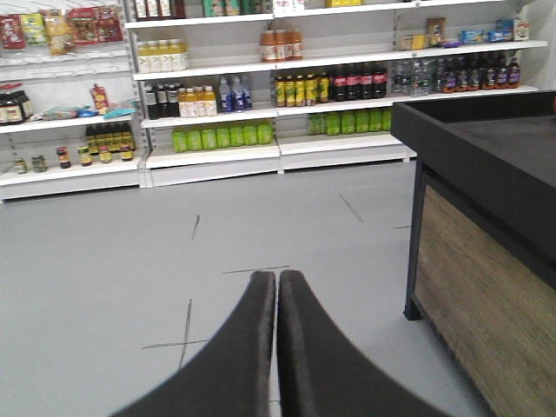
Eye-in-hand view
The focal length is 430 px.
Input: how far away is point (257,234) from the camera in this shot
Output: 2.15 meters
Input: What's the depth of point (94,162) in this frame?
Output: 2.91 meters
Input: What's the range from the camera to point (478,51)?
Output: 2.98 meters
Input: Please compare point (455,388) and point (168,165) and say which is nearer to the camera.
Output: point (455,388)
